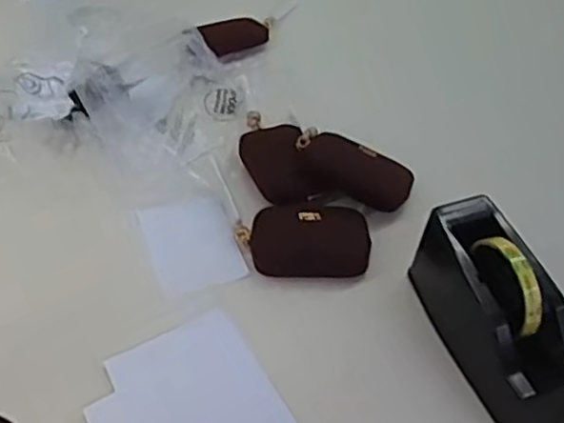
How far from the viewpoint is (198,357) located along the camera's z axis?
51.3cm

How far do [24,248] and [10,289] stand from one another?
0.046 metres

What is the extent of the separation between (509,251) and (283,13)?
57.3 cm

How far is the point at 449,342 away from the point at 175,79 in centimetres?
45.6

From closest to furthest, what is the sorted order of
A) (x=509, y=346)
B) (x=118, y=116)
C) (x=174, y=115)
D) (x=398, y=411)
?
(x=509, y=346), (x=398, y=411), (x=118, y=116), (x=174, y=115)

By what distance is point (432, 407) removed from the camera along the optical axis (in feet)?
1.941

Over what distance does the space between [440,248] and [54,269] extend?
40.8 centimetres

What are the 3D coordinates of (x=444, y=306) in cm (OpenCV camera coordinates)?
(13.8, 8.0, 54.3)

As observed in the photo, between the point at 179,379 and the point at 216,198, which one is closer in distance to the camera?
the point at 179,379

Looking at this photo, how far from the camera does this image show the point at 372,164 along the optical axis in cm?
67.1

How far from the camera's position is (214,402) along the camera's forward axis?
488 mm

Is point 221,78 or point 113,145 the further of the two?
point 221,78

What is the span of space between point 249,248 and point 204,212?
7.0 centimetres

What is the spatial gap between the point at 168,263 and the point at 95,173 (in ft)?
0.488

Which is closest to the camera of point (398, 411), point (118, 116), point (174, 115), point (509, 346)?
point (509, 346)

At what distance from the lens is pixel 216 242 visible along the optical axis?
644 millimetres

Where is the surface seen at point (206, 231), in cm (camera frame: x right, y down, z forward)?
(-7.7, 2.1, 64.8)

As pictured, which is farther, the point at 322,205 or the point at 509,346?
the point at 322,205

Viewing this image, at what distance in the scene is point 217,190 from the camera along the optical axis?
25.72 inches

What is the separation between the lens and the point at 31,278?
0.682m

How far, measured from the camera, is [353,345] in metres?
0.611

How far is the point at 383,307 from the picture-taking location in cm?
59.3

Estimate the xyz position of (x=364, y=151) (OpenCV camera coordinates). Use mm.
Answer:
(88, -64, 681)
